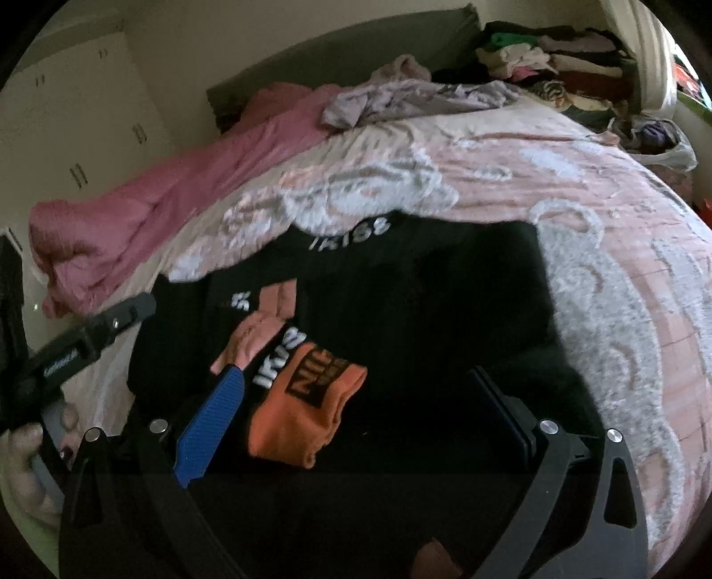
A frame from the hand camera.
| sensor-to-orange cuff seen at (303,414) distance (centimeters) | 16.4 |
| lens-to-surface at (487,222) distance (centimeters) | 24.7 |
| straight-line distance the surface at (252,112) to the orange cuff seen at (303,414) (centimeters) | 186.5 |
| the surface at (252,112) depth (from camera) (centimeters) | 140.3 |
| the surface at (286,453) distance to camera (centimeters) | 14.9 |
